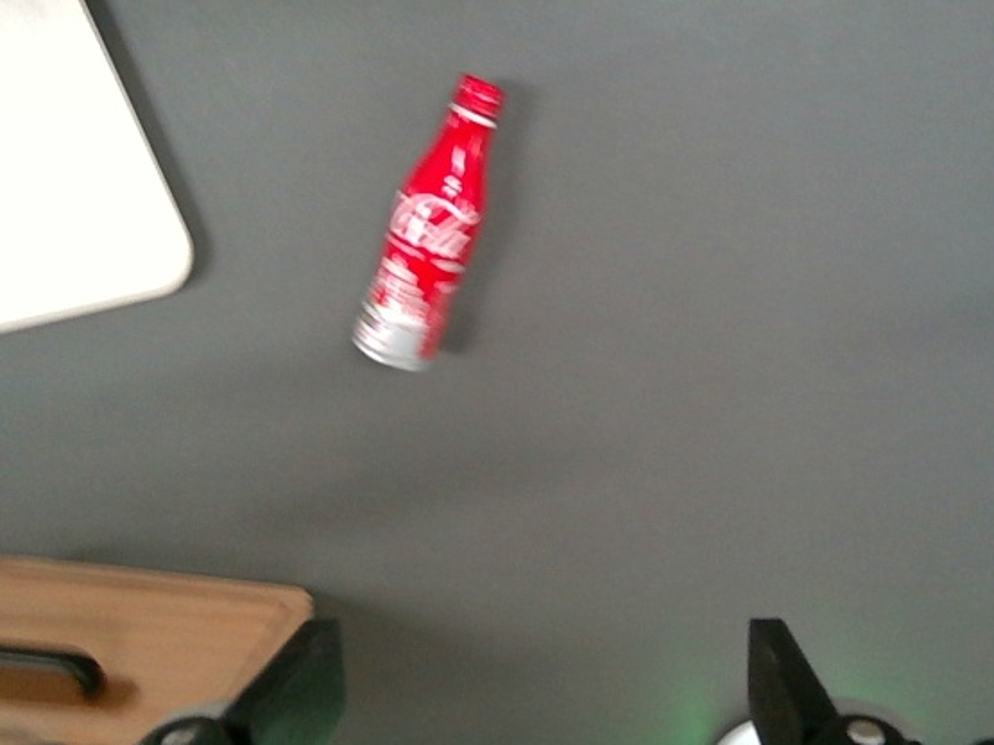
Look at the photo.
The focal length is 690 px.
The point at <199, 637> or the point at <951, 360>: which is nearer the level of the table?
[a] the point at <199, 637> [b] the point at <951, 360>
b
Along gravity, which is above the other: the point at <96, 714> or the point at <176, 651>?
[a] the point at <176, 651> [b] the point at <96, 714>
b
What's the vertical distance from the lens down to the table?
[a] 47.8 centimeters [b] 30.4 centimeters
a
